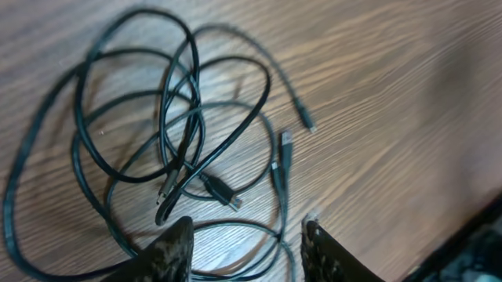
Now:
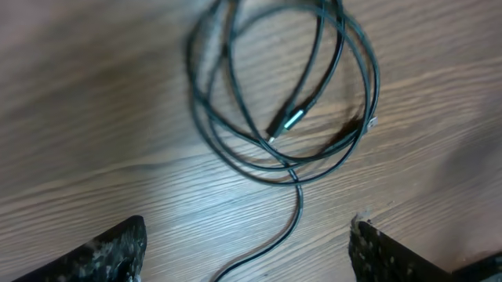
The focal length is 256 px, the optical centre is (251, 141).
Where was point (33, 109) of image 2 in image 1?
[30, 71]
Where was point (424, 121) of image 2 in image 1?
[390, 53]
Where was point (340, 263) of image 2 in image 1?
[363, 219]
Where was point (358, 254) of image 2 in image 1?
on the gripper
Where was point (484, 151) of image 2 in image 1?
[451, 79]
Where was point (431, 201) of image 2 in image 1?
[426, 136]
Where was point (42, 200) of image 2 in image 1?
[42, 175]
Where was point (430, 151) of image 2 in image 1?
[405, 83]
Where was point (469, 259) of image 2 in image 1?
[485, 199]
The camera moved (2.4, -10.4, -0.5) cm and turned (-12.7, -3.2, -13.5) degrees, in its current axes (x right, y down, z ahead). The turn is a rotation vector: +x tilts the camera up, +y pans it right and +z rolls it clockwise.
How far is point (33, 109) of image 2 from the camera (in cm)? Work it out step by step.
Match in image 1: (30, 71)
Lens distortion: small
Corrected for the turn = (30, 71) rotated by (12.7, 3.2, 13.5) degrees = (61, -43)
Disparity in y = -43 − 109 = -152 px
Pixels from centre = -43 − 141 = -184 px
Depth = (focal length × move down − pixels from centre × move ahead) ÷ disparity = (256 × (-10.4) − (-184) × (-0.5)) ÷ (-152) = (-2662.4 − 92) ÷ (-152) = -2754.4 ÷ (-152) = 18.1 cm
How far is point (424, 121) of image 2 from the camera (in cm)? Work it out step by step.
Match in image 1: (390, 53)
Lens distortion: small
Corrected for the turn = (390, 53) rotated by (12.7, 3.2, 13.5) degrees = (450, 22)
Disparity in y = 22 − 121 = -99 px
Pixels from centre = 22 − 141 = -119 px
Depth = (focal length × move down − pixels from centre × move ahead) ÷ disparity = (256 × (-10.4) − (-119) × (-0.5)) ÷ (-99) = (-2662.4 − 59.5) ÷ (-99) = -2721.9 ÷ (-99) = 27.5 cm
